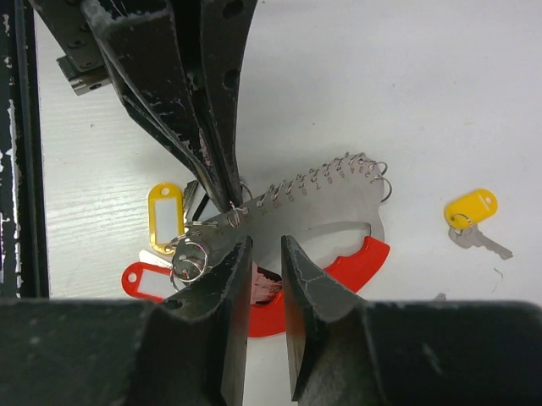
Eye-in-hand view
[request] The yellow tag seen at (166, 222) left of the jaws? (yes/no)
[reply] yes
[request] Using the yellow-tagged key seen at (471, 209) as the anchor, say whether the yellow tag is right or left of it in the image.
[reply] left
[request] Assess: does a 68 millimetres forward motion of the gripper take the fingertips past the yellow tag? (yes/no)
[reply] yes
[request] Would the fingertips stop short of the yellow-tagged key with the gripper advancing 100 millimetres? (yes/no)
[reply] no
